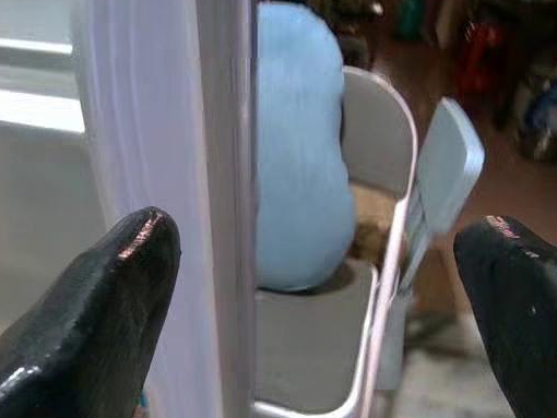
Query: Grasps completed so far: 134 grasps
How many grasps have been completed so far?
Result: So far, 134 grasps have been completed.
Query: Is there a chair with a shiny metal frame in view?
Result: Yes, there is
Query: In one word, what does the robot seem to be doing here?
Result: Unclear
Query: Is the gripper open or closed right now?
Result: It's open
Query: I need to know which of the point at (191, 130) and the point at (454, 174) is farther from the camera. Reply in plain English.
Result: The point at (454, 174) is further.
Query: Please verify whether the lens is less than 100 centimeters from the light blue cushion near (295, 171).
Result: Yes
